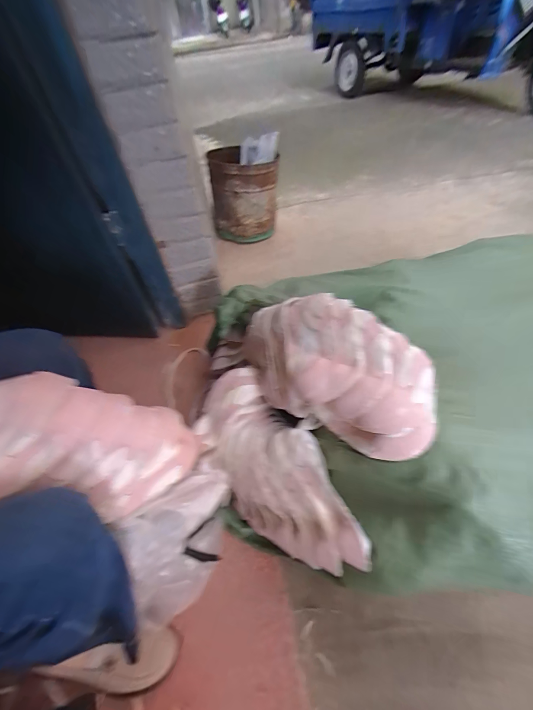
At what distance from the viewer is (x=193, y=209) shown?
2.639ft

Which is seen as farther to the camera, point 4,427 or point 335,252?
point 335,252

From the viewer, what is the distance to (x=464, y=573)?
40.7cm

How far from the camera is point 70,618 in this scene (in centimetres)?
28.1

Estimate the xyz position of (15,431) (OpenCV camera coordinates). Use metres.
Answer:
(-0.234, 0.071, 0.296)

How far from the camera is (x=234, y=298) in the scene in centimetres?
70.8

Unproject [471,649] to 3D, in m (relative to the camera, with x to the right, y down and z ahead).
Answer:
(0.334, 0.478, 0.517)

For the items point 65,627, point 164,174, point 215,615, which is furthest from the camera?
point 164,174

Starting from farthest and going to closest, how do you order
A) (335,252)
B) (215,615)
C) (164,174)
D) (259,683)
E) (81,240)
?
(335,252) > (81,240) > (164,174) > (215,615) > (259,683)

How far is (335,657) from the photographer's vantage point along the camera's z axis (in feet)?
1.685

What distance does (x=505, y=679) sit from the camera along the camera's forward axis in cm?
49.5

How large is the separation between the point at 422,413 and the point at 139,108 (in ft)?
2.463

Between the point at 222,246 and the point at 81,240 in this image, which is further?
the point at 222,246

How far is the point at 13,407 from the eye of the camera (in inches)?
11.73

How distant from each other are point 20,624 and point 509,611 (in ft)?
2.331

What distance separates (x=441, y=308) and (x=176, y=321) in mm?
740

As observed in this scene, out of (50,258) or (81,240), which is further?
(50,258)

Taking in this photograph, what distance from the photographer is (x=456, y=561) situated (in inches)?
16.06

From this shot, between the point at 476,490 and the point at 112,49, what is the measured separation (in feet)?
2.919

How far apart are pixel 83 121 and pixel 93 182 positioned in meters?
0.112

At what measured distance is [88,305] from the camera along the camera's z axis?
100.2 cm

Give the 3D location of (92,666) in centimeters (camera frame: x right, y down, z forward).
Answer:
(-25.8, 46.1, 47.1)

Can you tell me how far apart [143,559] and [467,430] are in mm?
488
